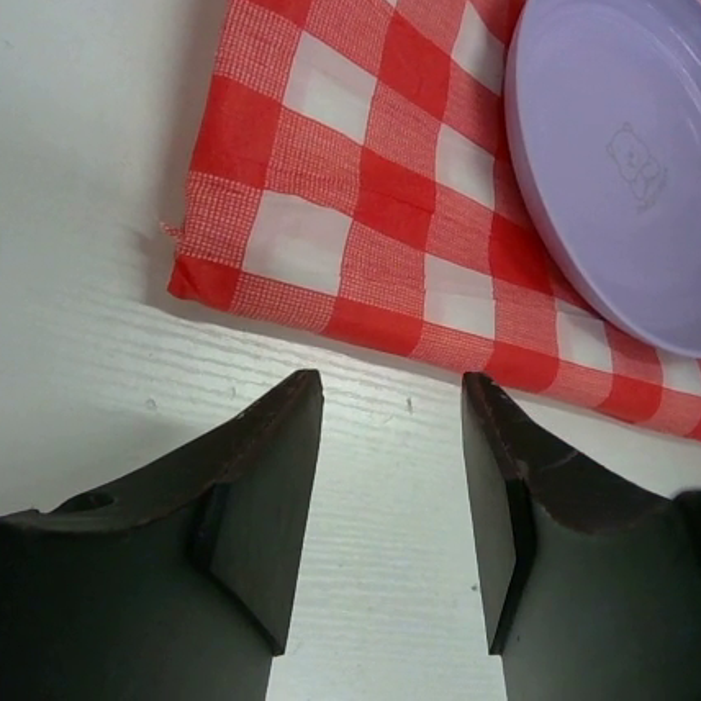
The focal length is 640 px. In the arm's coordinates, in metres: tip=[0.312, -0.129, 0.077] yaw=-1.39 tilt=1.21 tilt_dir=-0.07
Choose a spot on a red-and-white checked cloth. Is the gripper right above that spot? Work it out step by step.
Red-and-white checked cloth: pixel (357, 217)
Where the gripper would land: (292, 411)
Error right in the picture: about 0.012 m
Error up in the picture: about 0.062 m
Picture right, in the arm's axes = (cos(yaw), sin(yaw)) = (cos(-1.39), sin(-1.39)) = (0.180, -0.984)
Picture up, in the arm's axes = (-sin(yaw), cos(yaw)) = (0.984, 0.180)
Move = error right * picture right + error up * picture up = 0.012 * (0.180, -0.984) + 0.062 * (0.984, 0.180) = (0.063, -0.001) m
Goal = tip + move = (0.312, -0.129) + (0.063, -0.001) = (0.375, -0.130) m
Length of the move = sqrt(0.063^2 + (-0.001)^2) = 0.063 m
Lined up (within 0.02 m)? 0.063 >= 0.02, so no
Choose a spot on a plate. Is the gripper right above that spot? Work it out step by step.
Plate: pixel (647, 161)
Where the gripper would land: (292, 411)
Error right in the picture: about 0.179 m
Error up in the picture: about 0.133 m
Picture right, in the arm's axes = (cos(yaw), sin(yaw)) = (cos(-1.39), sin(-1.39)) = (0.180, -0.984)
Picture up, in the arm's axes = (-sin(yaw), cos(yaw)) = (0.984, 0.180)
Move = error right * picture right + error up * picture up = 0.179 * (0.180, -0.984) + 0.133 * (0.984, 0.180) = (0.163, -0.152) m
Goal = tip + move = (0.312, -0.129) + (0.163, -0.152) = (0.475, -0.281) m
Length of the move = sqrt(0.163^2 + (-0.152)^2) = 0.223 m
Lined up (within 0.02 m)? 0.223 >= 0.02, so no
